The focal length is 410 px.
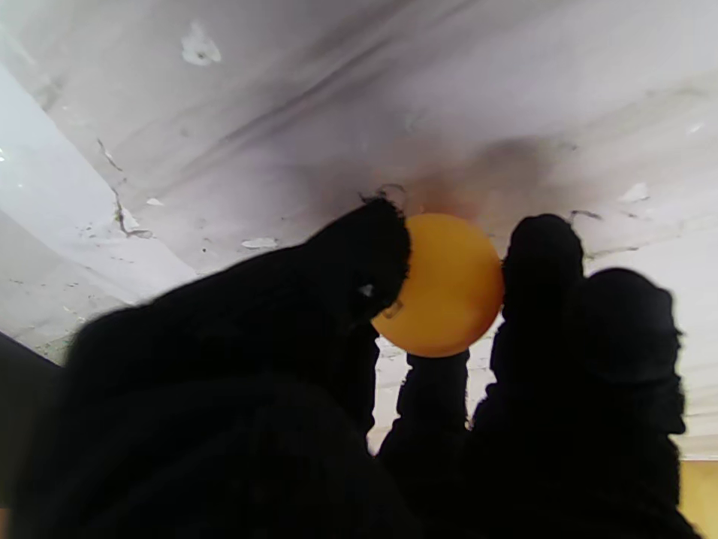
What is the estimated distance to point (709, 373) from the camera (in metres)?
0.212

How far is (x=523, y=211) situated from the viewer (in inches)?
4.56

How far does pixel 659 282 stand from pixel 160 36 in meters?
0.166

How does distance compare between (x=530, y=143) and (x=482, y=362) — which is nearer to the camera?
(x=530, y=143)

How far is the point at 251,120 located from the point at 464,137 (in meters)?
0.050

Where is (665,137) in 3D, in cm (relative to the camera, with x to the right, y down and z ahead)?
(7.2, -3.1, 9.1)

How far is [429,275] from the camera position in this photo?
0.339ft

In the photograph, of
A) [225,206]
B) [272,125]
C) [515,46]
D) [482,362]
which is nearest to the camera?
[515,46]

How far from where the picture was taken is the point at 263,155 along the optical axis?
0.107 meters

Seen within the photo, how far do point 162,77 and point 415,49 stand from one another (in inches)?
2.12

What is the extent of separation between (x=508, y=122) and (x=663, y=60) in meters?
0.031

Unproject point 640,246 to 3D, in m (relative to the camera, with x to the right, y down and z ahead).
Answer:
(0.091, -0.008, 0.125)

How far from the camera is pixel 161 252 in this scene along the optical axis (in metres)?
0.148

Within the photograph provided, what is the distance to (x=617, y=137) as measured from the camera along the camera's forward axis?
0.303 feet

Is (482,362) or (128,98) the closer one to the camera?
(128,98)

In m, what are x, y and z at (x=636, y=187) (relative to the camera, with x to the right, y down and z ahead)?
(0.075, -0.022, 0.104)

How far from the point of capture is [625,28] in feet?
0.238

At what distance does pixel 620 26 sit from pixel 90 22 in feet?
0.330

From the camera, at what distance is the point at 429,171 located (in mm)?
106

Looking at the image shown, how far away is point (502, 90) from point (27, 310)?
0.223 m

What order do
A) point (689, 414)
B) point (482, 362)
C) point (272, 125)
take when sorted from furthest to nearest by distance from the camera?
point (689, 414) > point (482, 362) > point (272, 125)

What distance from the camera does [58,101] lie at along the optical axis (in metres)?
0.099

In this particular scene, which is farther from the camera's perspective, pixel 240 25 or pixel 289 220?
pixel 289 220
